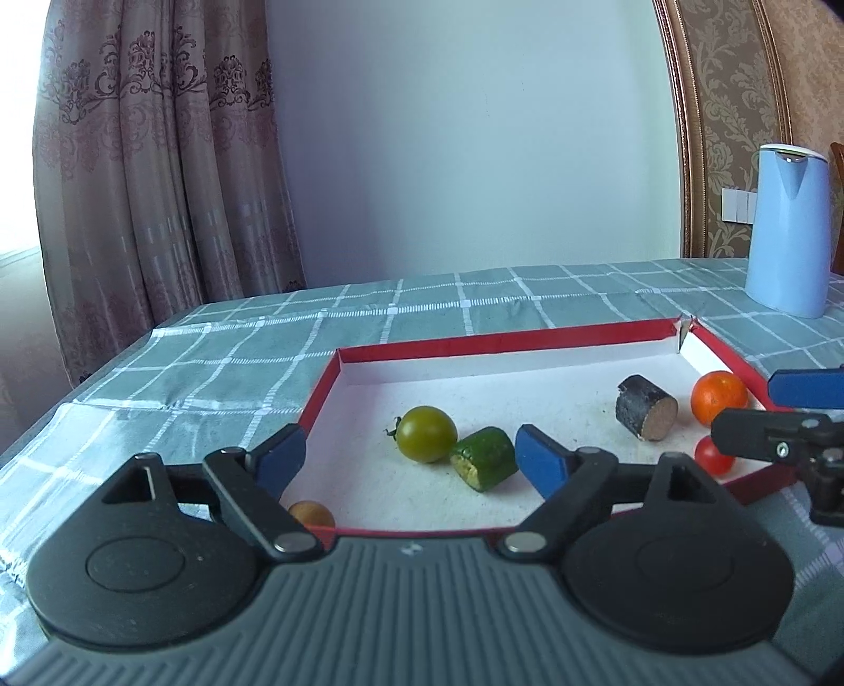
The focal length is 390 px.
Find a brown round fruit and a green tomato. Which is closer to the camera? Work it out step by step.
Brown round fruit: at (309, 513), depth ≈ 17.3 cm
Green tomato: at (426, 432), depth ≈ 22.2 cm
Depths: 17.3 < 22.2
Answer: brown round fruit
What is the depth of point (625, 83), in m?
0.82
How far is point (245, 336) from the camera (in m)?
0.48
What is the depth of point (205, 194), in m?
0.88
